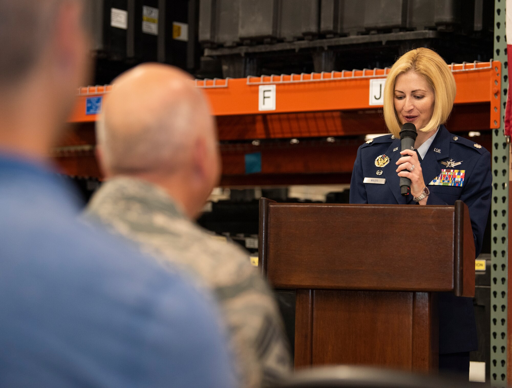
Between the orange shelving beam near x=318, y=91 and the woman in blue military uniform near x=429, y=176, the greater distance from the camera belongs to the orange shelving beam.
